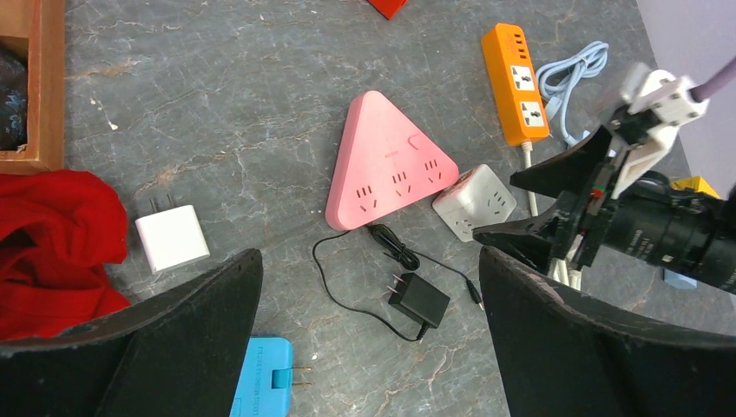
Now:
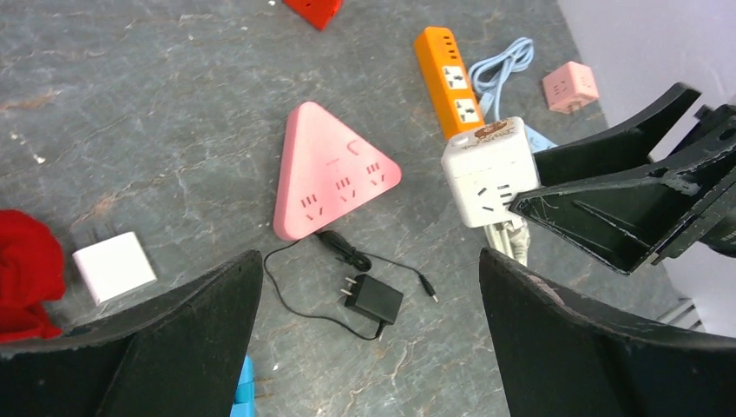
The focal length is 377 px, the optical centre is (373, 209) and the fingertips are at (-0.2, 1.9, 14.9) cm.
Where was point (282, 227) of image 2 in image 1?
[334, 215]
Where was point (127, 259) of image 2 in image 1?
[183, 231]
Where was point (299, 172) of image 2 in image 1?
[356, 162]
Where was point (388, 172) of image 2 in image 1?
[445, 170]
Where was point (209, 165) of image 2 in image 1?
[268, 146]
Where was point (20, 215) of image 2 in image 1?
[92, 177]
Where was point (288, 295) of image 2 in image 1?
[333, 286]
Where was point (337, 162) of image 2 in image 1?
[395, 154]
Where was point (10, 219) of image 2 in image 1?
[84, 180]
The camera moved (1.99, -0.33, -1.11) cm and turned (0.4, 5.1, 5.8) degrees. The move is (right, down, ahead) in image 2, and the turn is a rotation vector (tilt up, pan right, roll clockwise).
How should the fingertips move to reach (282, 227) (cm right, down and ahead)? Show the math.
Match in image 1: (334, 215)
Lens distortion: small
Corrected for the turn = (334, 215) rotated by (-0.4, -5.1, -5.8) degrees = (301, 223)
Shift in x = 301 − 282 = 19 px
Pixels from centre = 301 − 373 = -72 px
Depth = (focal length × move right − pixels from centre × move ahead) / shift = (377 × 1.99 − (-72) × (-1.11)) / 19 = (750.23 − 79.92) / 19 = 670.31 / 19 = 35.3 cm
Right of the camera = (x − centre x) × depth / focal length = (282 − 373) × 35.3 / 377 = -8.5 cm
Down from the camera = (y − centre y) × depth / focal length = (227 − 209) × 35.3 / 377 = 1.7 cm
From the fingertips = (right, down, depth) − fingertips = (-8.5, 1.7, 35.3) − (-0.2, 1.9, 14.9) = (-8.3, -0.2, 20.4) cm
Between the fingers? no
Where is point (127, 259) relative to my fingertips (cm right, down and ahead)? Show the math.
Match in image 1: (183, 231)
Lens distortion: small, but the parallax is too slight for a reliable depth
Depth by eye ≈ 28.3 cm
Right of the camera ≈ -18.8 cm
Down from the camera ≈ 3.8 cm
From the fingertips = (right, down, depth) − fingertips = (-18.8, 3.8, 28.3) − (-0.2, 1.9, 14.9) = (-18.6, 1.9, 13.4) cm
Between the fingers? no
